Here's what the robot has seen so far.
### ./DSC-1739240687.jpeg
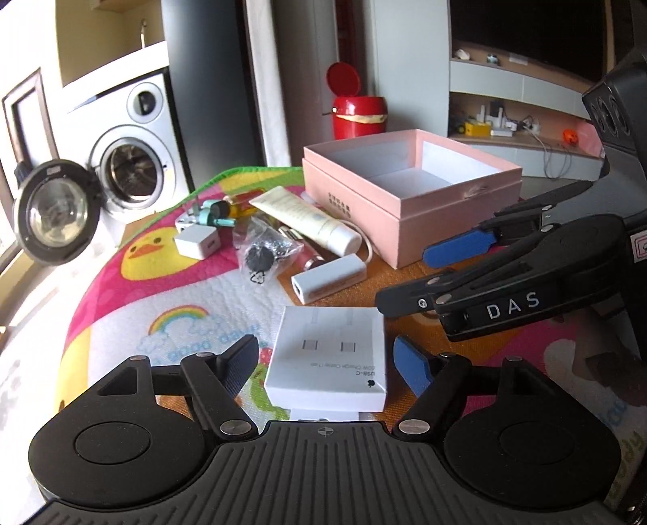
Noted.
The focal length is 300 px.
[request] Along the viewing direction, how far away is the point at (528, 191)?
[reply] 165.7 cm
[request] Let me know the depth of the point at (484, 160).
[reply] 33.9 cm
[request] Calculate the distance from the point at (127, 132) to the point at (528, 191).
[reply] 233.2 cm
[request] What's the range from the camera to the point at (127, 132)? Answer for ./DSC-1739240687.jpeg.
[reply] 104.6 cm
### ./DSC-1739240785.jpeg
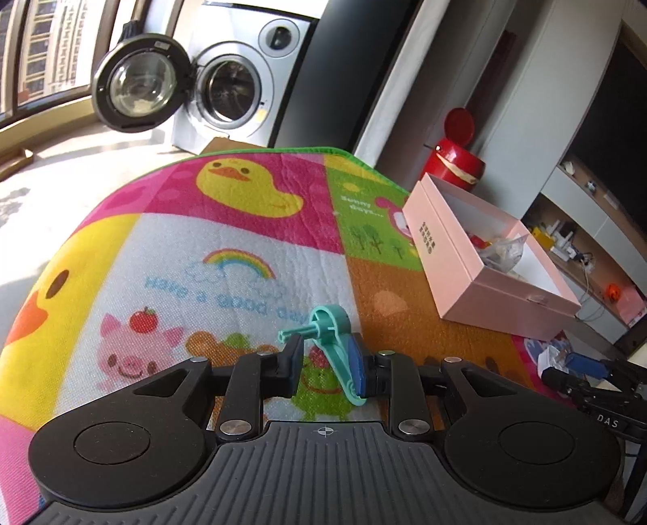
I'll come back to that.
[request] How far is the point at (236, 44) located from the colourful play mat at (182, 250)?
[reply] 131.1 cm
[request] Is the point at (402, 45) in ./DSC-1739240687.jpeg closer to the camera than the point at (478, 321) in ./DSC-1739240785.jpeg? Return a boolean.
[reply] False
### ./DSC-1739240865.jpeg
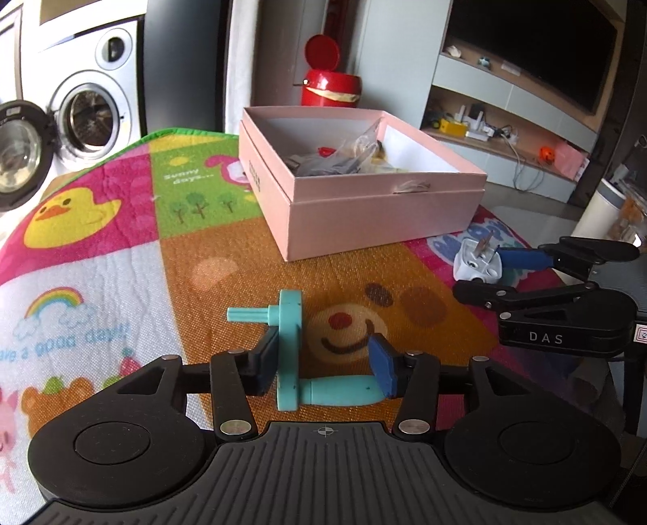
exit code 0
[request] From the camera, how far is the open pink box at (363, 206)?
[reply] 21.5 cm
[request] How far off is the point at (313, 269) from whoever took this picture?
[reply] 22.4 cm
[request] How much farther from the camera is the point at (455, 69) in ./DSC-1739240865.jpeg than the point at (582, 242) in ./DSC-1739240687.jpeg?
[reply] 127.0 cm
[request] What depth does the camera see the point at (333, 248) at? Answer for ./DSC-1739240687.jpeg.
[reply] 27.4 cm
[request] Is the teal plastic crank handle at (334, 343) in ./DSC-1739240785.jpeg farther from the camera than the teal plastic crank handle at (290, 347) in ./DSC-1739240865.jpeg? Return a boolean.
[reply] True
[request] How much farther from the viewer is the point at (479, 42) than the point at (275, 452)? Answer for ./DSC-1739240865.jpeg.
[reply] 123.0 cm
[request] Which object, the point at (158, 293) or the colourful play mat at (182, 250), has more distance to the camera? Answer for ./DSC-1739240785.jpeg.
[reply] The colourful play mat at (182, 250)
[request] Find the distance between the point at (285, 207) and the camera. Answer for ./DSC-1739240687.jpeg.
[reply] 30.6 cm
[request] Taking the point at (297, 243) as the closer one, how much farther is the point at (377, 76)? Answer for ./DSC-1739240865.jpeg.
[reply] 117.4 cm
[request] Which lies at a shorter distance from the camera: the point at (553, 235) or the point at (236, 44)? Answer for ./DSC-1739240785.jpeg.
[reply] The point at (236, 44)
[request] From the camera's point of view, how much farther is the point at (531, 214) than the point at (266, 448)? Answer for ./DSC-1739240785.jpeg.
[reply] 164.4 cm
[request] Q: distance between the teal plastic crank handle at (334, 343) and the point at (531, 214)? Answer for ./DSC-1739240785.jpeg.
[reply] 210.8 cm
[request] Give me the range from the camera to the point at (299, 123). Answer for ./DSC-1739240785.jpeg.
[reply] 121.5 cm
